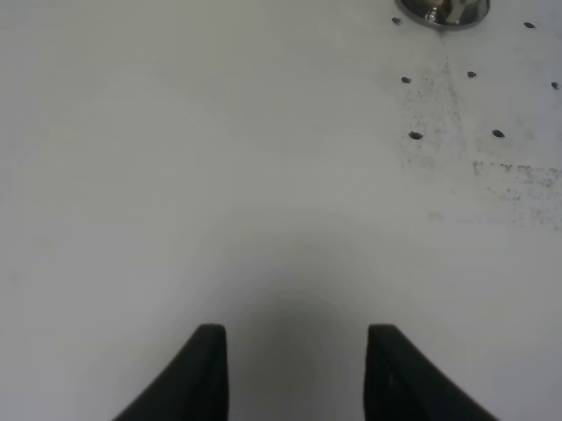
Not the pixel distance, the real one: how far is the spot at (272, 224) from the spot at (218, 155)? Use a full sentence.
distance from the spot at (272, 224) to the spot at (218, 155) is roughly 2.8 in
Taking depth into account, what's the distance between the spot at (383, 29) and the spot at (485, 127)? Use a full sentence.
As the crow flies, the spot at (383, 29) to the spot at (485, 127) is 5.4 in.
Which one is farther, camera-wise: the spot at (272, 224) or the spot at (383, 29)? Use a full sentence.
Ranking the spot at (272, 224) and the spot at (383, 29) by depth, the farther comes out as the spot at (383, 29).
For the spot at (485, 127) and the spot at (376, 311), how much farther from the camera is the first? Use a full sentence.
The difference in camera distance, the spot at (485, 127) minus the spot at (376, 311), is 3.9 in.
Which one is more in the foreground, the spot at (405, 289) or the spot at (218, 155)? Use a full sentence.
Between the spot at (405, 289) and the spot at (218, 155), the one closer to the camera is the spot at (405, 289).
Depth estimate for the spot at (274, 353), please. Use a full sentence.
The range from the camera to the spot at (274, 353) is 11.6 in.
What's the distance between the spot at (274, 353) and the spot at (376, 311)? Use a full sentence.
Measured point to point, the spot at (274, 353) and the spot at (376, 311) are 2.6 in apart.
